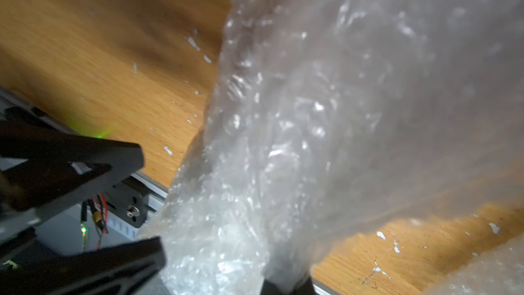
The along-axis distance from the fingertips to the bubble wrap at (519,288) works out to 1 centimeter.
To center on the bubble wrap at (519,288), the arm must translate right.
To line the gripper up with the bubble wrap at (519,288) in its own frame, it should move 5.1 inches to the right and 1.3 inches down.
